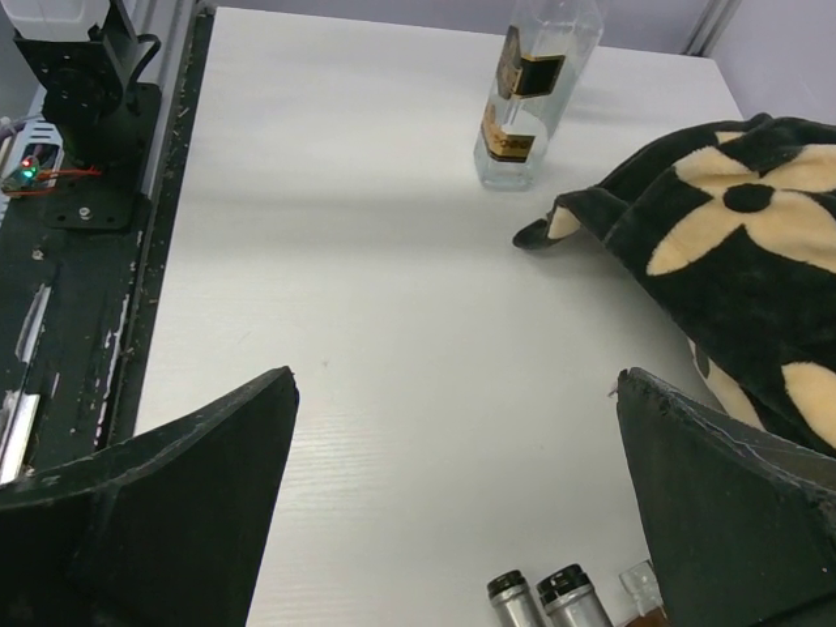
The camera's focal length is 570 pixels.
Q1. If the gripper needs to reach the bottle located at x=554, y=33, does it go right or left from the camera's viewpoint?
(1) right
(2) left
A1. 1

Q2. Would a small pan to the right move the bottle located at x=554, y=33 closer to the edge of the picture?
(1) yes
(2) no
A2. 2

